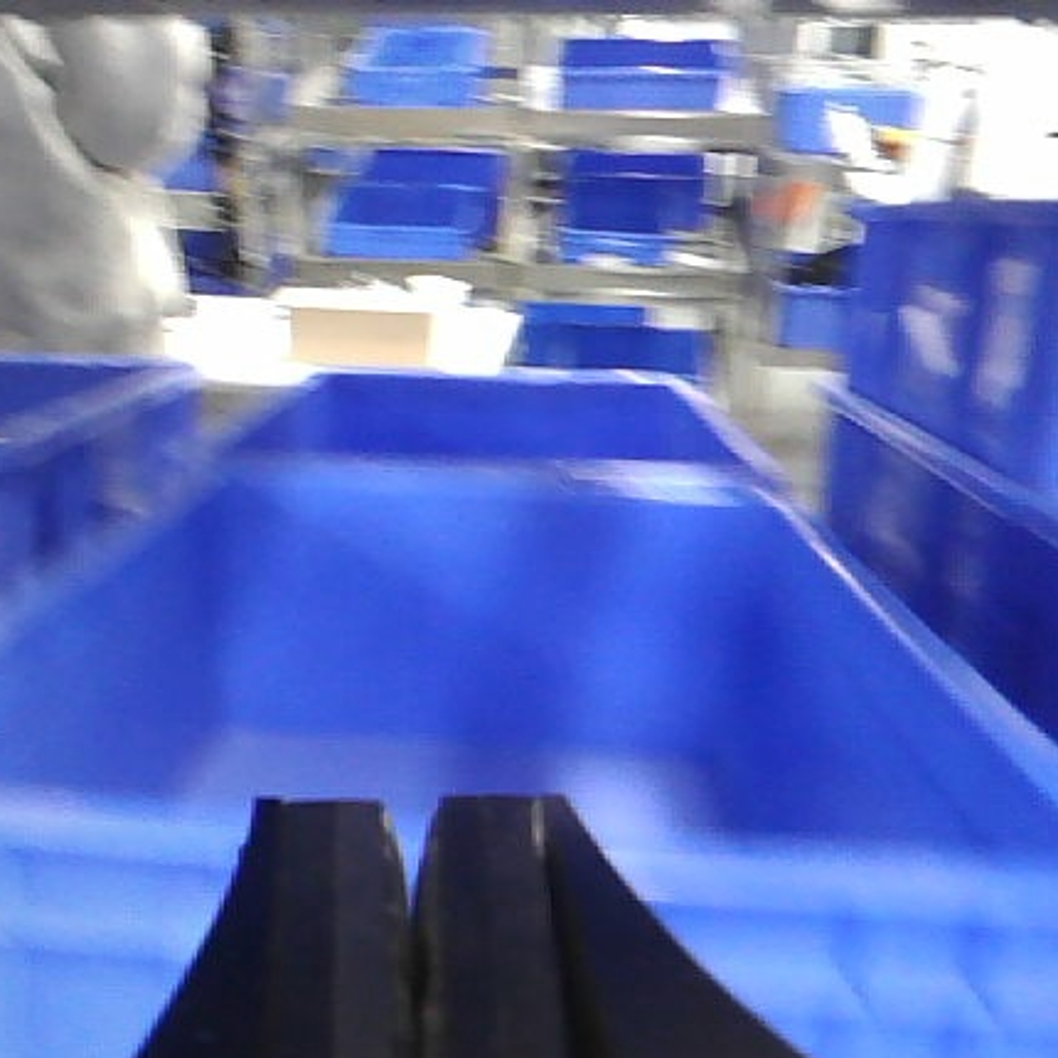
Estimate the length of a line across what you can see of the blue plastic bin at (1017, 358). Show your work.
Physical span ≈ 15.5 cm
Edges: (1017, 202), (1017, 478)
Span in the image = 478 − 202 = 276 px
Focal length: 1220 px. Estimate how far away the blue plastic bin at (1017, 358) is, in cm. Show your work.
Distance from the camera = focal length × physical span ÷ span in the image = 1220 × 15.5 ÷ 276 = 68.5 cm
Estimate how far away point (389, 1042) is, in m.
0.081
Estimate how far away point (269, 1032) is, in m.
0.080
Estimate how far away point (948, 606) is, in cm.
76.2
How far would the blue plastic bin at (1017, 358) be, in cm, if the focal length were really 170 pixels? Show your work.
Distance from the camera = focal length × physical span ÷ span in the image = 170 × 15.5 ÷ 276 = 9.5 cm
